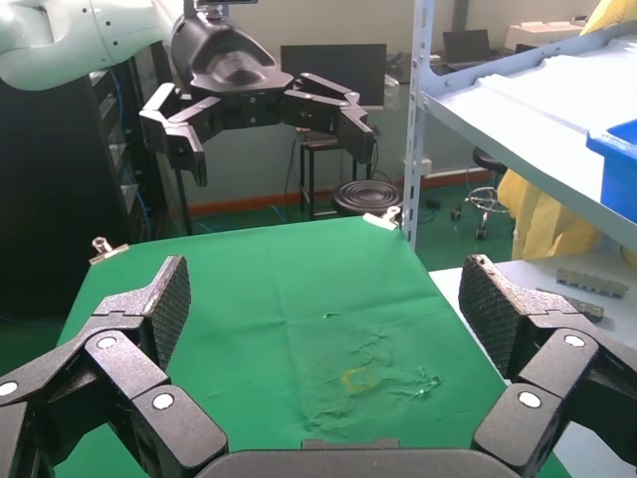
In terms of depth, which comes first from the camera: the spot at <122, 222> or the spot at <620, 50>? Tell me briefly. The spot at <620, 50> is closer to the camera.
Can you measure the spot at <291, 133> to the spot at <122, 222>? Tell me briefly. It's about 3.5 feet.
How far into the scene is the spot at <133, 145>, counting from the camera? Tell me briefly. 7.2 feet from the camera.
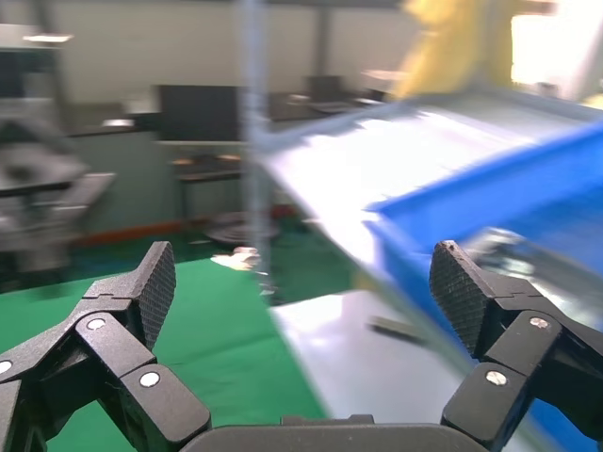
In terms of depth, which comes first from the camera: the spot at <408, 150> or the spot at <554, 185>? Tell me briefly. The spot at <554, 185> is closer to the camera.
Can you measure the spot at <554, 185> to the spot at <408, 150>? Tell me briefly. It's about 0.7 feet.
How far into the scene is the spot at <90, 141>, counting from the camera? Tell me briefly. 7.0 feet from the camera.
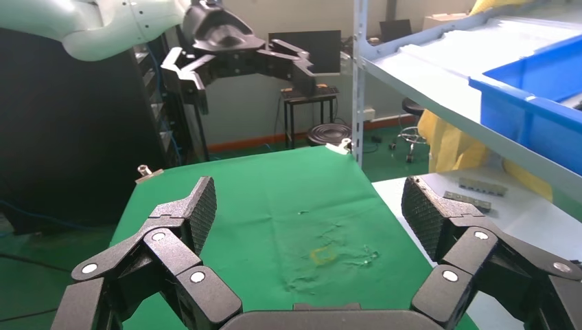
In terms of depth, which comes first from the camera: the spot at <101, 205> or the spot at <77, 111>? Tell me briefly. The spot at <77, 111> is closer to the camera.
Can you measure the spot at <101, 205> to the spot at <280, 184>? Tell me briefly. It's about 5.3 feet.
How far into the scene is the spot at <404, 143>, counting from the camera? Tell me briefly. 8.2 feet from the camera.
